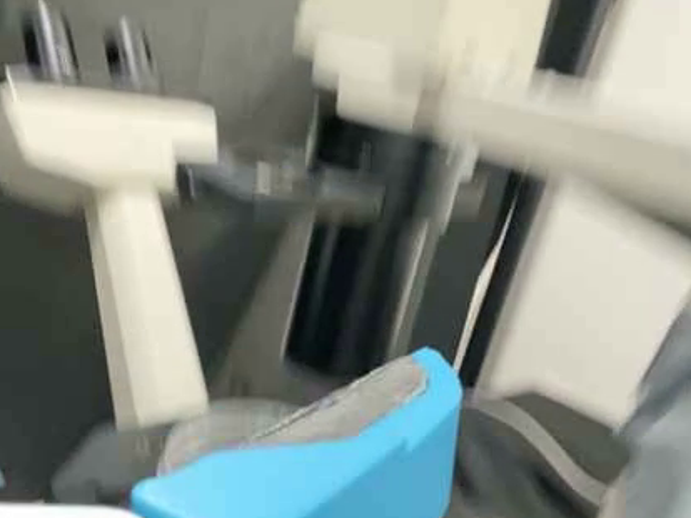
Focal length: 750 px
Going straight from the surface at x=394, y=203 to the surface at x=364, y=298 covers 3.6 centimetres.
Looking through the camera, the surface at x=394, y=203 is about 25.4 centimetres away.
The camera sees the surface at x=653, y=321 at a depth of 92.8 centimetres.
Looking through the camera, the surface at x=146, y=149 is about 41.8 centimetres away.
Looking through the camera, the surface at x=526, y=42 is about 26.7 centimetres away.
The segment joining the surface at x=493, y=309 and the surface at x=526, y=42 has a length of 80.8 centimetres.
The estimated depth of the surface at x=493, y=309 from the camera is 104.8 centimetres.
